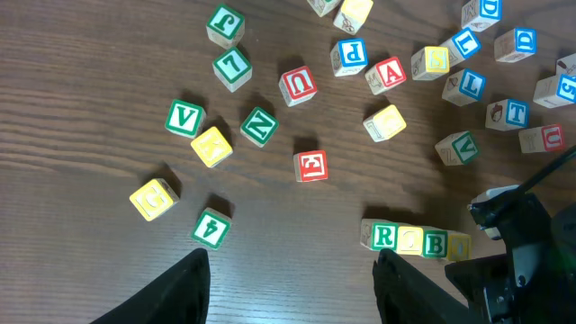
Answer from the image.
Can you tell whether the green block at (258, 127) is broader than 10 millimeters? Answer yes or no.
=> yes
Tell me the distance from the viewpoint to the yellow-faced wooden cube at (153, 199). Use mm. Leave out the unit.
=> 278
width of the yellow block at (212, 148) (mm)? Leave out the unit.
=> 30
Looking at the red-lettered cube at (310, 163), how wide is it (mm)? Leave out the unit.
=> 33
